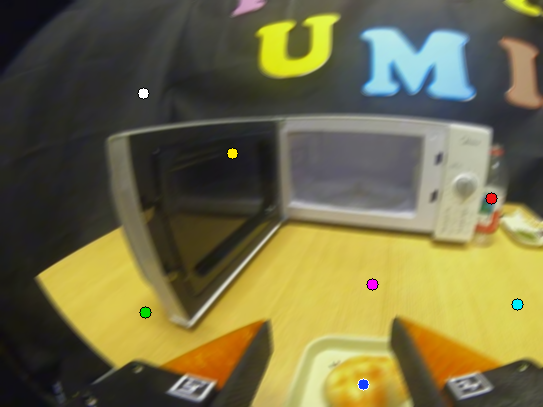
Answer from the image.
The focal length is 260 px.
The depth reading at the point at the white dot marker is 88.8 cm.
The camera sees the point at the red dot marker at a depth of 32.3 cm.
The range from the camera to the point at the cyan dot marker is 18.8 cm.
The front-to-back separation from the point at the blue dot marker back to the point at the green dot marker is 16.3 cm.
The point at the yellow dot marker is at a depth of 34.7 cm.
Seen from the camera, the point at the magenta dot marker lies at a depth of 30.3 cm.
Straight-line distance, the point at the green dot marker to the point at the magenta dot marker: 31.7 cm.
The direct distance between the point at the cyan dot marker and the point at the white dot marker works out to 131.6 cm.
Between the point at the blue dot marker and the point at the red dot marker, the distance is 41.0 cm.
